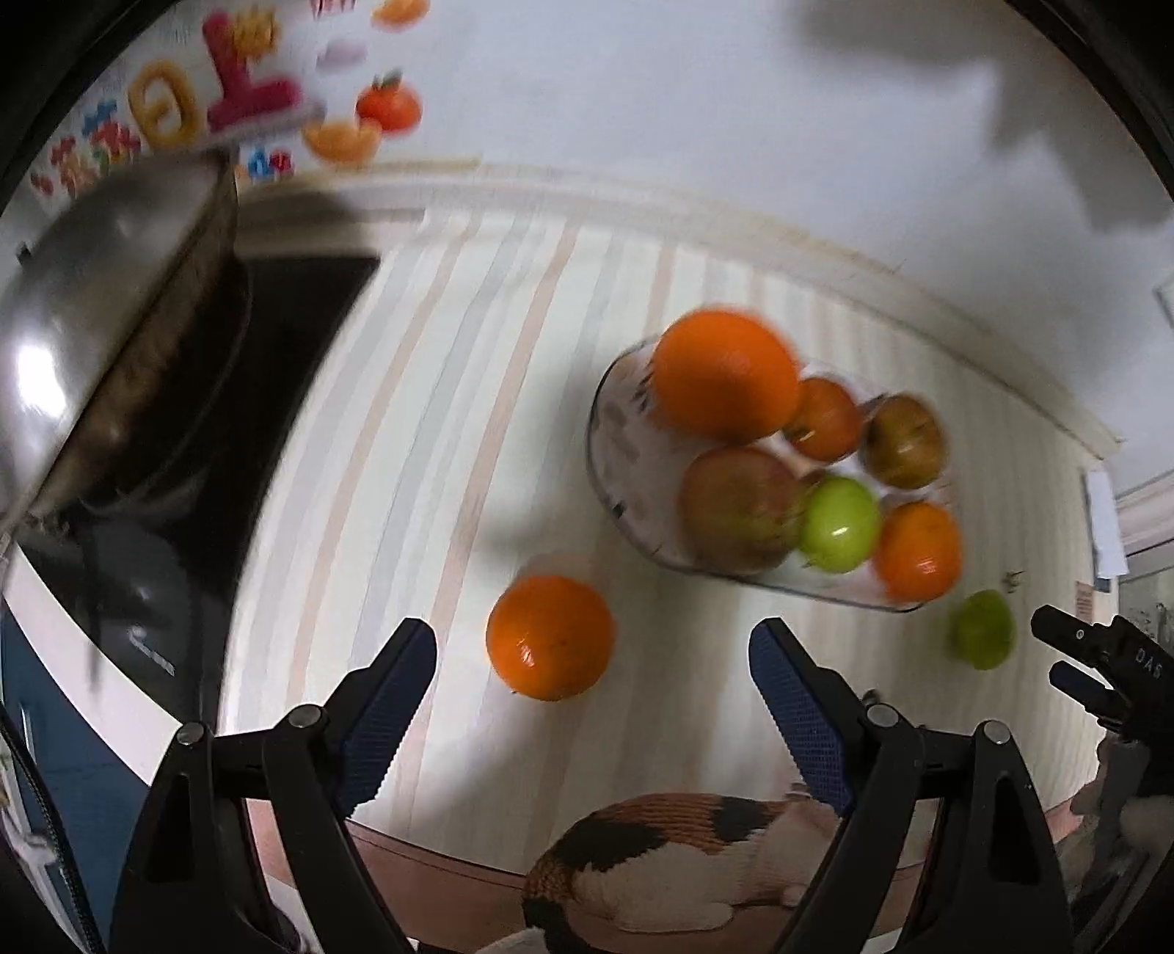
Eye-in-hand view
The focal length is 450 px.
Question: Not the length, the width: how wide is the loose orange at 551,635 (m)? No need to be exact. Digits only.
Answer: 0.06

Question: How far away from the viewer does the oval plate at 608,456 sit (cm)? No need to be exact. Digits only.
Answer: 25

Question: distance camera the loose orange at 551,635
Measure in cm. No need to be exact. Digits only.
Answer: 19

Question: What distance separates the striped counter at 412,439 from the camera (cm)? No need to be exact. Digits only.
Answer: 27

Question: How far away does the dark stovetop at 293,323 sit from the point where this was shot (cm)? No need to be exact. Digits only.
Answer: 29

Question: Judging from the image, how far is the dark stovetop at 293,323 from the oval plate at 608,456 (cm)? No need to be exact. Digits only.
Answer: 28

